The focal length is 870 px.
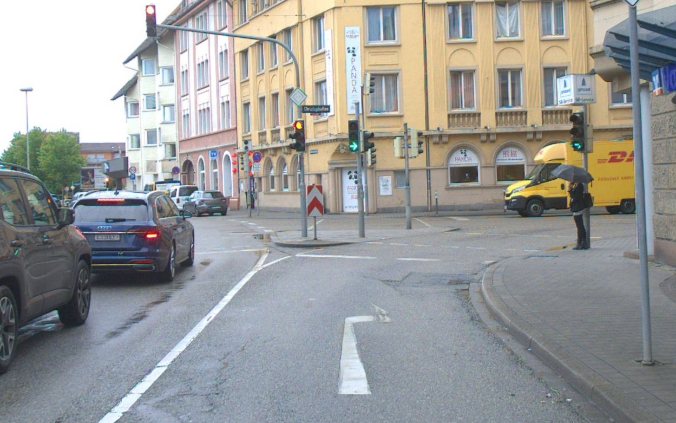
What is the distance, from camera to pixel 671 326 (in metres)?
8.40

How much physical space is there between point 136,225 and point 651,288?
24.3 feet

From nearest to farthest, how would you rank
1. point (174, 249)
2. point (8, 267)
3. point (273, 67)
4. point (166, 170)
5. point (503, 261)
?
point (8, 267), point (174, 249), point (503, 261), point (273, 67), point (166, 170)

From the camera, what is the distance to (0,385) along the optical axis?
657 cm

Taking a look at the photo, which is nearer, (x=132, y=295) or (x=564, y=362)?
(x=564, y=362)

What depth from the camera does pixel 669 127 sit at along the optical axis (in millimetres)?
13774

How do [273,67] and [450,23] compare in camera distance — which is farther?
[273,67]

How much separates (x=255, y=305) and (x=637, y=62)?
19.4ft

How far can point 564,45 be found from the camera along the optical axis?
4229 centimetres

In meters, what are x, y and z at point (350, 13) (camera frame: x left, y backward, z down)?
(-0.64, -42.55, -9.23)

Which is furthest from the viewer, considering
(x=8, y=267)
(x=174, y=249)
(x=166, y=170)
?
(x=166, y=170)

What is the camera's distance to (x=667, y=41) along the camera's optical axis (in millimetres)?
10000

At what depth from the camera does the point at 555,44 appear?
42.3 metres

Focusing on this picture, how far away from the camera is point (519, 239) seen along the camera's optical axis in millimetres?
22412

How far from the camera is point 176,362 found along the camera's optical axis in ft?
25.0

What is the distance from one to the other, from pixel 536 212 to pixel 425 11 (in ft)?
42.1

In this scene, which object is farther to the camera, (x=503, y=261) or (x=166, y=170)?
(x=166, y=170)

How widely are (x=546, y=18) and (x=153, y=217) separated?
33.4 metres

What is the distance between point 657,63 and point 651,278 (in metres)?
3.01

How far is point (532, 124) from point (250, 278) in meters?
30.8

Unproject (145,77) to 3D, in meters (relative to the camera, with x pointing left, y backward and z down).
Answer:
(17.26, -78.64, -11.53)

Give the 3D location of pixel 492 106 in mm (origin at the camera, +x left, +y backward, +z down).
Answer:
(-7584, -42443, -4867)

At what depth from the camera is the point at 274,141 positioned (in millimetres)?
50949
